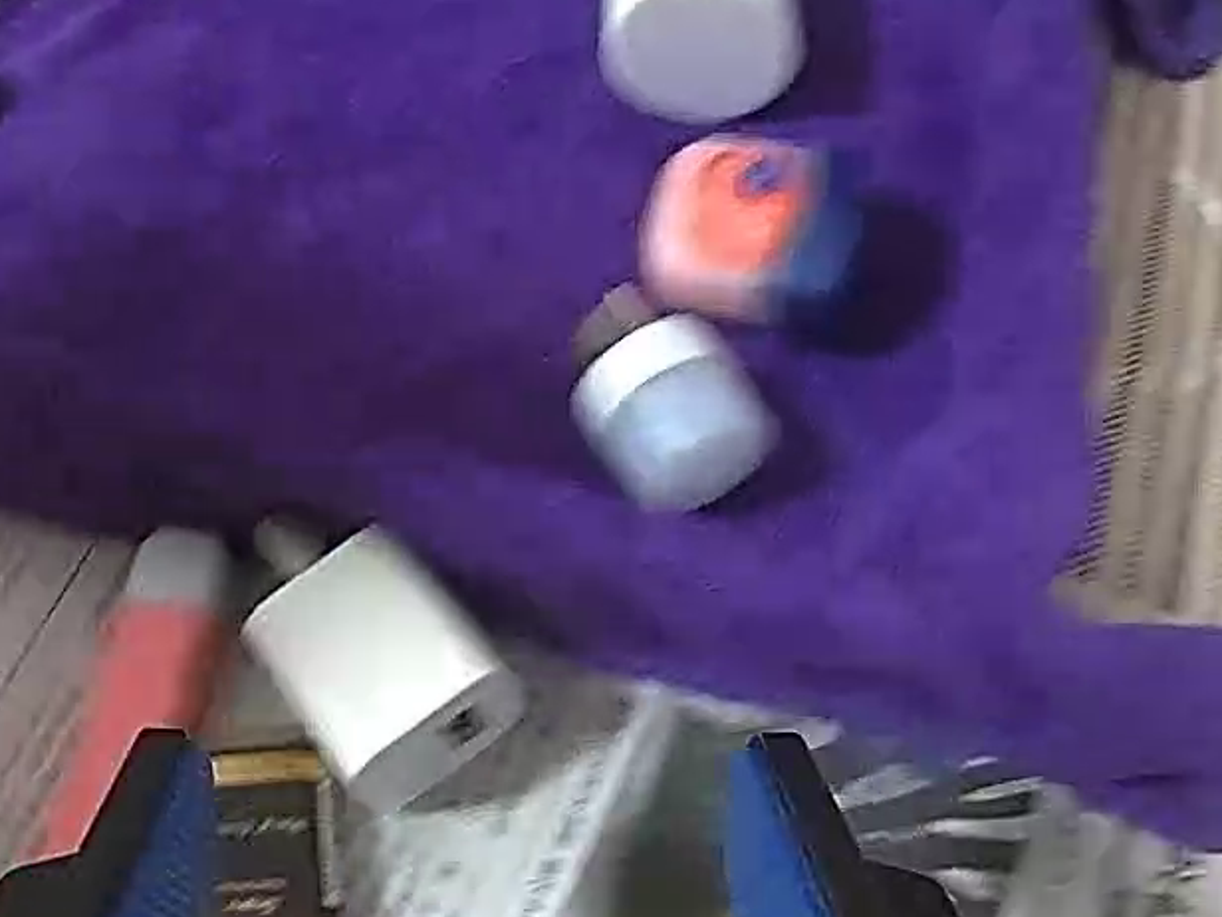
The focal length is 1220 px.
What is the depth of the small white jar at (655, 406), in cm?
18.0
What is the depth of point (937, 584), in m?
0.140
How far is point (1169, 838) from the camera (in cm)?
15.0
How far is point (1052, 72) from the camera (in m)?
0.190
